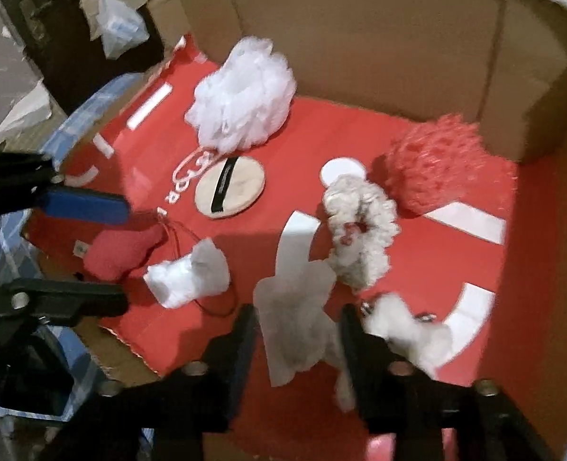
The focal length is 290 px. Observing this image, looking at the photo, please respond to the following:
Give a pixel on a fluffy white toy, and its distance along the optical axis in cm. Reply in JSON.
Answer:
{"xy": [412, 334], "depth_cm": 12.6}

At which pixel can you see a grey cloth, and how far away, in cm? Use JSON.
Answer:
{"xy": [293, 325], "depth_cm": 13.6}

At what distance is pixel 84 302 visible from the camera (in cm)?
9.6

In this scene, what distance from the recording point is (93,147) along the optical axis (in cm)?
21.7

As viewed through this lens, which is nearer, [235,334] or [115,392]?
[115,392]

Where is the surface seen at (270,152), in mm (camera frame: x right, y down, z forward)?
(-10, -63, 229)

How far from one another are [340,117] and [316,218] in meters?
0.104

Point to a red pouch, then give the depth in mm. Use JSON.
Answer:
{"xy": [120, 253], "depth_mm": 181}

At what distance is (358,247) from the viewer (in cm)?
14.0

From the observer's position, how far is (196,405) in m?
0.065

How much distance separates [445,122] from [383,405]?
0.156 meters

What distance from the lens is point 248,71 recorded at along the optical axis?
7.16 inches

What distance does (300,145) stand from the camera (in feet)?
0.739

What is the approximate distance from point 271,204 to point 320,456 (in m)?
0.159

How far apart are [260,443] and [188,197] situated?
0.593 feet

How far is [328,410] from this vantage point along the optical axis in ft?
0.419

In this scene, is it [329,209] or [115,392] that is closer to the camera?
[115,392]

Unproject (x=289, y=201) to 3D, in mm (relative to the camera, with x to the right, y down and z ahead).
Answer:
(4, -20, 199)

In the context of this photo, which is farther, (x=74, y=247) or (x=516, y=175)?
(x=74, y=247)

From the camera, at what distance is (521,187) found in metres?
0.163
